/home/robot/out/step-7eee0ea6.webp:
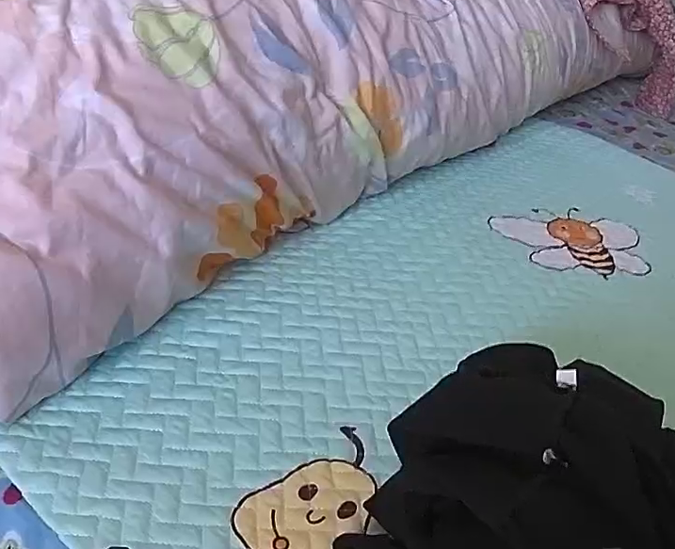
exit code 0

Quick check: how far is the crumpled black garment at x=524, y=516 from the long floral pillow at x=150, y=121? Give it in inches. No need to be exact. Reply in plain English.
From the crumpled black garment at x=524, y=516 to the long floral pillow at x=150, y=121 it is 15 inches.
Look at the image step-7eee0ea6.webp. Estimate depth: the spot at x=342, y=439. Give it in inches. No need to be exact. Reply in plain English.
In camera coordinates, the spot at x=342, y=439 has a depth of 17 inches.
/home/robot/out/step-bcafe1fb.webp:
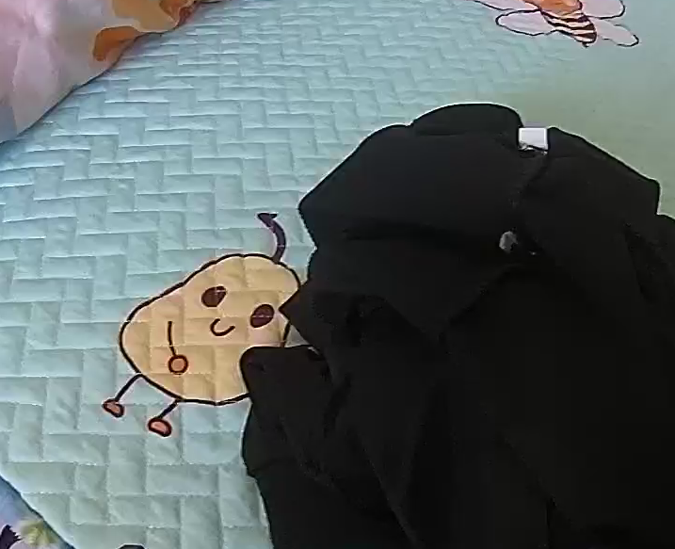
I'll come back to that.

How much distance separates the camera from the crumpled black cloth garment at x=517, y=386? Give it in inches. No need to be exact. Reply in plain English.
The estimated depth of the crumpled black cloth garment at x=517, y=386 from the camera is 8 inches.
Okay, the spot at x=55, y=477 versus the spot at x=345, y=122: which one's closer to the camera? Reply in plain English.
Depth-wise, of the spot at x=55, y=477 and the spot at x=345, y=122, the nearer is the spot at x=55, y=477.
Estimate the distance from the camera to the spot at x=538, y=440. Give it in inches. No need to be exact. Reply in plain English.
The distance between the camera and the spot at x=538, y=440 comes out to 7 inches.
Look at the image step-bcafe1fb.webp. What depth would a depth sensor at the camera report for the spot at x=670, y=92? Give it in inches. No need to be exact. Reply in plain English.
The picture puts the spot at x=670, y=92 at a depth of 21 inches.
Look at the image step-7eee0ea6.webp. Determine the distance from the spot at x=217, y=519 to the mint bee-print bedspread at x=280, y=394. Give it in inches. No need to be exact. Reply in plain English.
The mint bee-print bedspread at x=280, y=394 lies at a distance from the spot at x=217, y=519 of about 5 inches.
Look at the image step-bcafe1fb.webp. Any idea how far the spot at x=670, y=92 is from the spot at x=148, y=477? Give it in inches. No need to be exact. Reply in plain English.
Measured point to point, the spot at x=670, y=92 and the spot at x=148, y=477 are 20 inches apart.
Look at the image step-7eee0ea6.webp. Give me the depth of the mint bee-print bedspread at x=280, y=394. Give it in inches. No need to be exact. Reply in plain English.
The z-distance from the camera to the mint bee-print bedspread at x=280, y=394 is 19 inches.
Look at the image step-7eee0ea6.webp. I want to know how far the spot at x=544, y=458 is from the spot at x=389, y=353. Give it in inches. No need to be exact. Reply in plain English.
In the real scene, the spot at x=544, y=458 and the spot at x=389, y=353 are separated by 10 inches, point to point.
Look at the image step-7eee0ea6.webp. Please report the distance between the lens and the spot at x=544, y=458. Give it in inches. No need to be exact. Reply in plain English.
The camera sees the spot at x=544, y=458 at a depth of 11 inches.
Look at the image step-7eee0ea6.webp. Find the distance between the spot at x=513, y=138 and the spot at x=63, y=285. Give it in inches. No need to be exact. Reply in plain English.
The estimated distance from the spot at x=63, y=285 to the spot at x=513, y=138 is 28 inches.
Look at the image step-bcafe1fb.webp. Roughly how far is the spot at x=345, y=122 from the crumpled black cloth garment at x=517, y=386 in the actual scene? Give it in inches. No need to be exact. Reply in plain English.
As the crow flies, the spot at x=345, y=122 to the crumpled black cloth garment at x=517, y=386 is 11 inches.
